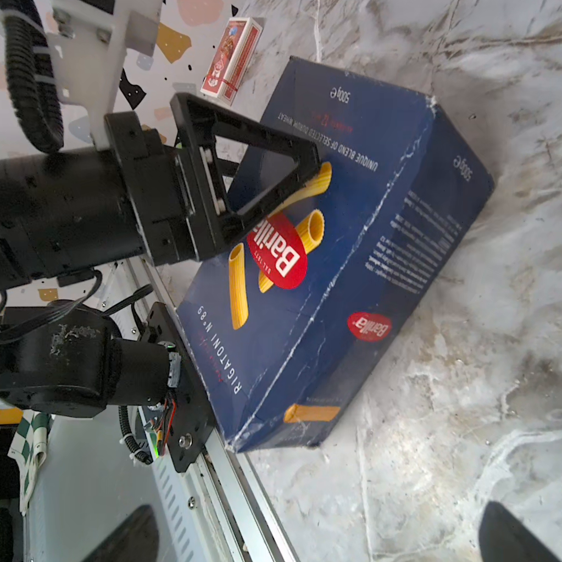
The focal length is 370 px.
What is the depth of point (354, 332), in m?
0.203
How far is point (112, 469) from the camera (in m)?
0.474
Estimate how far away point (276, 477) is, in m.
0.279
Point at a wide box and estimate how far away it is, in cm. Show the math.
Pixel: (295, 309)
Opposite edges: (233, 448), (407, 90)
Size in pixels = sqrt((407 - 233)^2 + (448 - 90)^2) = 398 px
Actual size: about 18.7 cm
Depth = focal length * actual size / size in pixels = 370 * 18.7 / 398 = 17.4 cm
